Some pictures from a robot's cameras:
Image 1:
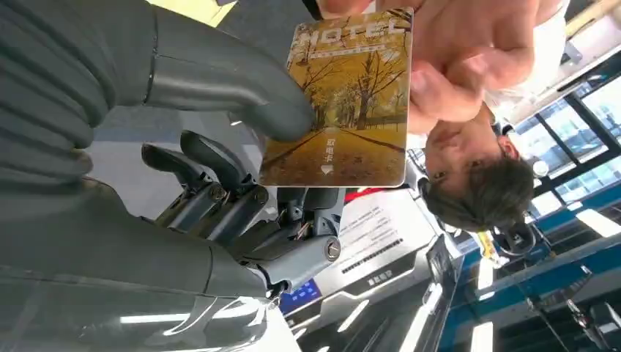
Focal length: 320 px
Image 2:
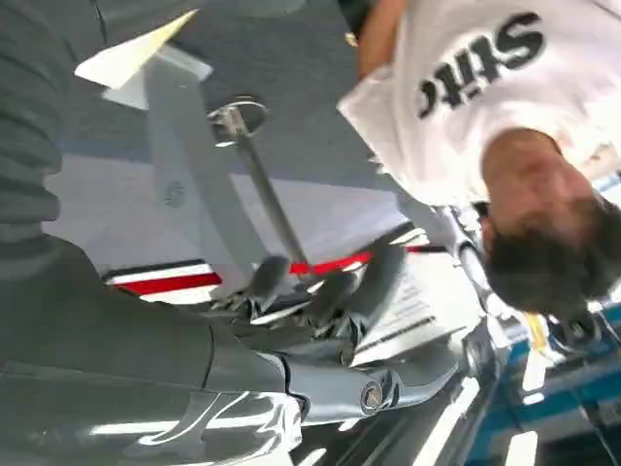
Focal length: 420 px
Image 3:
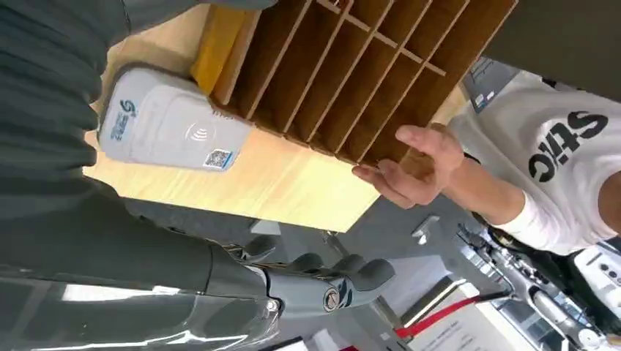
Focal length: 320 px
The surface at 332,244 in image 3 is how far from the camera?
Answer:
Roughly 221 cm from the viewpoint.
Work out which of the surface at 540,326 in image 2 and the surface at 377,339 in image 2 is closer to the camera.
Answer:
That would be the surface at 540,326 in image 2.
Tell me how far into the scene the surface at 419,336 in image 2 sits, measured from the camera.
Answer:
792 cm.
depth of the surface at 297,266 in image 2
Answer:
It's 185 cm away.
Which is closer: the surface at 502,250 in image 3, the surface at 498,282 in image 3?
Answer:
Looks like the surface at 502,250 in image 3.
